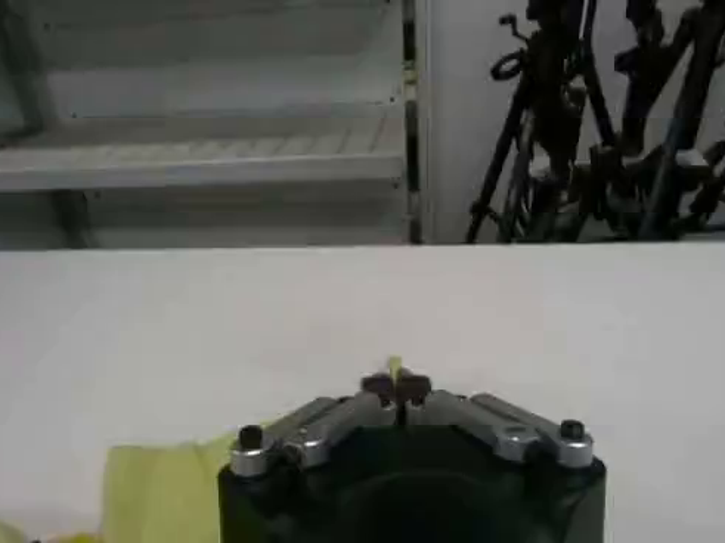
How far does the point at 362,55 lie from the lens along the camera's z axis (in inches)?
42.65

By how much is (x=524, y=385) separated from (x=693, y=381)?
8.3 cm

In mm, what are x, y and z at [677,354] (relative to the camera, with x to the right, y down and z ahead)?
(166, 44, 248)

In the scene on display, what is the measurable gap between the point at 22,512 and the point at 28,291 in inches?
8.57

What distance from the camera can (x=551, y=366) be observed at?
0.822ft

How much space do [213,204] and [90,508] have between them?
3.676 ft

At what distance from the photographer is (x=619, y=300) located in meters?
0.295

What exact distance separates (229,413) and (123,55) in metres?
1.172

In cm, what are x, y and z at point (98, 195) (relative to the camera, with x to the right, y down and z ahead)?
(-68.5, -19.7, 129.6)

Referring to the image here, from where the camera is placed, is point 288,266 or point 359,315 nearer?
point 359,315

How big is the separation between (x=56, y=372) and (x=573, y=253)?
34.4 centimetres

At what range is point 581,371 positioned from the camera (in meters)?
0.245

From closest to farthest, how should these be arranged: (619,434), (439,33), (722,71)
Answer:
(619,434)
(722,71)
(439,33)

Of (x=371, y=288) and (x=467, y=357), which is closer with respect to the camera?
(x=467, y=357)

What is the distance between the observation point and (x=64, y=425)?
0.810 feet

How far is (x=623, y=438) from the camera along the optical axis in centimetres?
20.6

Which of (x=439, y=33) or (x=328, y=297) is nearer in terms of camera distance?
(x=328, y=297)

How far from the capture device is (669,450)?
19.9 centimetres

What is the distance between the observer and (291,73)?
44.10 inches

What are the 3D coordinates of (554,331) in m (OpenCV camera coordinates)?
(0.110, 0.034, 0.275)

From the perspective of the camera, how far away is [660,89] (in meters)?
0.833

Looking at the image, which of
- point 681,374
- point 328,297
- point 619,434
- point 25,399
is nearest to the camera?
point 619,434

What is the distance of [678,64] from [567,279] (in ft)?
2.467
